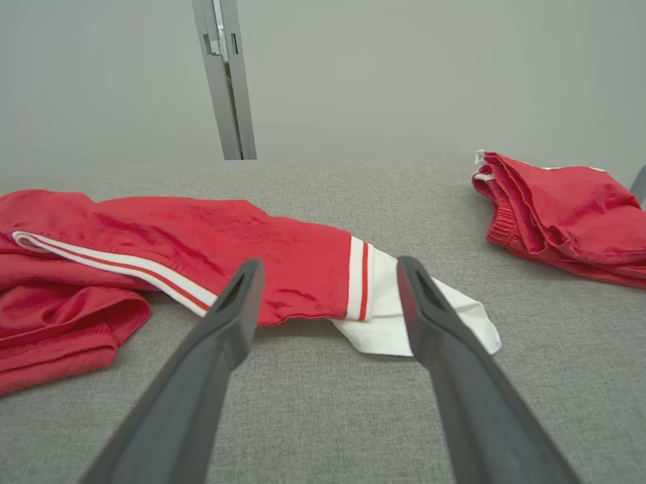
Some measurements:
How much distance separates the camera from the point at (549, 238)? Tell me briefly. Roughly 240 millimeters.
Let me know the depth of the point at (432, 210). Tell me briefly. It's about 335 millimeters away.
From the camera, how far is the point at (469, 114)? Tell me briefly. The depth is 737 millimeters.
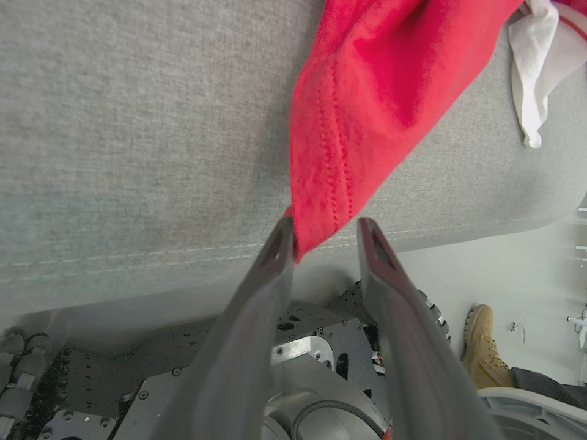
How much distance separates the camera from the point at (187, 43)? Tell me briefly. Roughly 99 millimeters.
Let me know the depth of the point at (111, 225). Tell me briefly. It's about 105 millimeters away.
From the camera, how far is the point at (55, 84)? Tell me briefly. The depth is 85 millimeters.
